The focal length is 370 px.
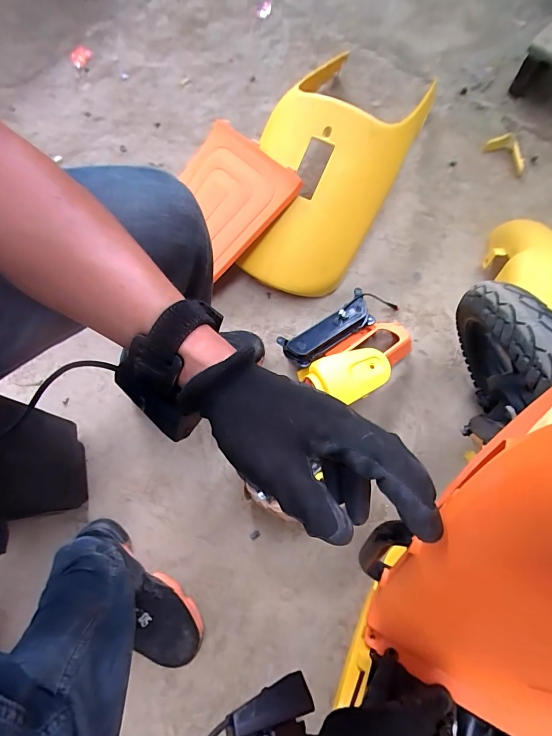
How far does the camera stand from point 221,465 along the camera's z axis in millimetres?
679

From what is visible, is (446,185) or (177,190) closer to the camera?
(177,190)

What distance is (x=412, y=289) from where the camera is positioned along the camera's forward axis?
791 mm

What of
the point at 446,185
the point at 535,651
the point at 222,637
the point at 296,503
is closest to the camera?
the point at 296,503

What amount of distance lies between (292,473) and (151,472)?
567 mm

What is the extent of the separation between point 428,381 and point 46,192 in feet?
2.271

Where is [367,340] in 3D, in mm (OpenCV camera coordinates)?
(183, -55, 731)

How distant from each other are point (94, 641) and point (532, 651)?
42.1cm

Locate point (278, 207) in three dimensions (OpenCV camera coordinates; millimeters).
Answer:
(5, -313, 715)

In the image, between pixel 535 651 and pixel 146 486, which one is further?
pixel 146 486

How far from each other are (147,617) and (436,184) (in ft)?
3.404

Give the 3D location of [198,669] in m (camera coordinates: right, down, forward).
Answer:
(-0.128, 0.497, 0.603)

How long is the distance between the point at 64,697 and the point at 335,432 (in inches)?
12.73

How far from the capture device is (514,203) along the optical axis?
0.871 metres

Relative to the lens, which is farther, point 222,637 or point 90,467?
point 90,467

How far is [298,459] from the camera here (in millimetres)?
203

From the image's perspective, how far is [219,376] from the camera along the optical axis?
21.6cm

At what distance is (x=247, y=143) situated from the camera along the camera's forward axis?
724 mm

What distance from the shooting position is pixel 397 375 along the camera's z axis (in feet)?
2.420

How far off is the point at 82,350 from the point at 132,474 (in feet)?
0.951

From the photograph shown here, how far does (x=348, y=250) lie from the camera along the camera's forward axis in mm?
775

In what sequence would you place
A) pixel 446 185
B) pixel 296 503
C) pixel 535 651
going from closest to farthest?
pixel 296 503
pixel 535 651
pixel 446 185

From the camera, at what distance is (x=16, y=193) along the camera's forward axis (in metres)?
0.216
